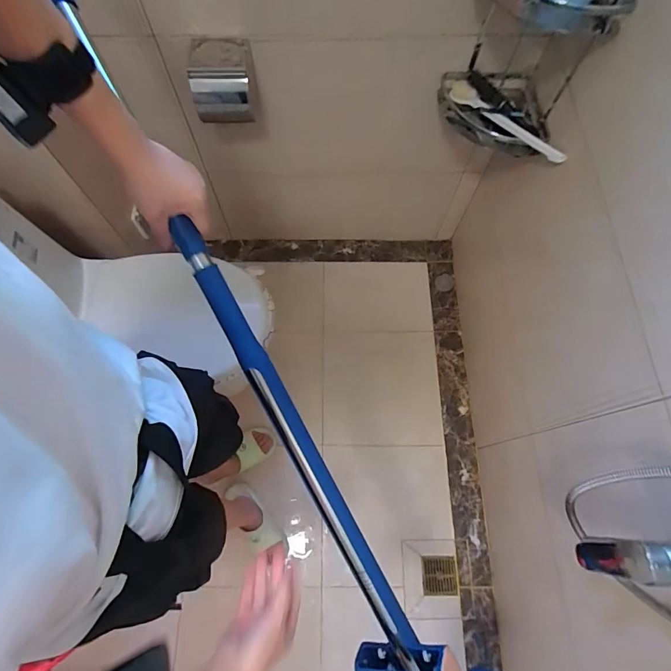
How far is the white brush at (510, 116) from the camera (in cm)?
86.0
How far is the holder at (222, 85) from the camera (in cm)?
83.6
